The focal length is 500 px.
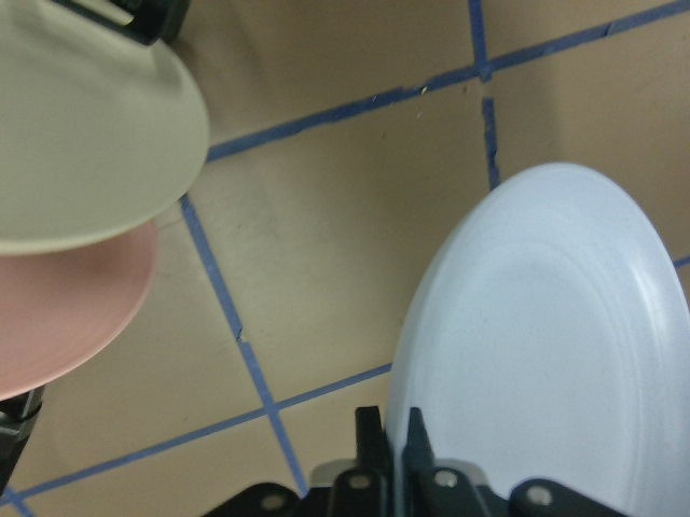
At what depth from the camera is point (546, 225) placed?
19.3 cm

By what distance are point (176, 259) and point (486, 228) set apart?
27.7 cm

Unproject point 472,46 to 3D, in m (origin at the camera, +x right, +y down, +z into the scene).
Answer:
(0.091, -0.156, 0.365)

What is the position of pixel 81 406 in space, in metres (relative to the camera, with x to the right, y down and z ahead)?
(-0.225, 0.124, 0.422)

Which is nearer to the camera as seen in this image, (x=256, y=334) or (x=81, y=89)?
(x=81, y=89)

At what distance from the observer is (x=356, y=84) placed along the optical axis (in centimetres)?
35.8

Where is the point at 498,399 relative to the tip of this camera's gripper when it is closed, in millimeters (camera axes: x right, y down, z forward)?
(45, -4, 31)

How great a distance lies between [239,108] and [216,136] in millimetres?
26

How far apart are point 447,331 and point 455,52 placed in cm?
26.2

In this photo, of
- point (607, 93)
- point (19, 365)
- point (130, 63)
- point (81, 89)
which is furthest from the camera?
point (607, 93)

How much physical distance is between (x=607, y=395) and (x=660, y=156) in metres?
0.31

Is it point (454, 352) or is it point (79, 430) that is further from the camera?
point (79, 430)

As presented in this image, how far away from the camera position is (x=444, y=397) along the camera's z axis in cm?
17.6

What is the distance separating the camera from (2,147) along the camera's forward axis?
0.22 m

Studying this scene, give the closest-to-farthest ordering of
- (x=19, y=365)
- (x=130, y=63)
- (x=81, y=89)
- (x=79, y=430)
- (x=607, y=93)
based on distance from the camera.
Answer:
1. (x=19, y=365)
2. (x=81, y=89)
3. (x=130, y=63)
4. (x=607, y=93)
5. (x=79, y=430)

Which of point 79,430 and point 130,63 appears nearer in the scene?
point 130,63

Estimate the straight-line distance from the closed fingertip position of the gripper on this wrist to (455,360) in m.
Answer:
0.04

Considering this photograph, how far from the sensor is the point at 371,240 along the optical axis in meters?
0.41

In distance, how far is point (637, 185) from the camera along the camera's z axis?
0.45 meters

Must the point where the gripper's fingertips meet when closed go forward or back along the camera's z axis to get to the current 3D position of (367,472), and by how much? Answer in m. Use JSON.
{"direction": "back", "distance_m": 0.045}

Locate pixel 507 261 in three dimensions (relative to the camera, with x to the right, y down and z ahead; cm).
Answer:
(6.0, 0.0, 18.7)

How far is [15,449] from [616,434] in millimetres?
427

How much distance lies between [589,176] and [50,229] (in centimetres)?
21.2

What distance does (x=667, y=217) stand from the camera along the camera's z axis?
1.553ft

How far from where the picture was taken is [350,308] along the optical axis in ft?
1.44

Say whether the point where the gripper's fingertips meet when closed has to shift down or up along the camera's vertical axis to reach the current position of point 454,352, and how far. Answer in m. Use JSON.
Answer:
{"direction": "up", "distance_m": 0.024}

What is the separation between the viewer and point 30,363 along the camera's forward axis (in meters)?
0.23
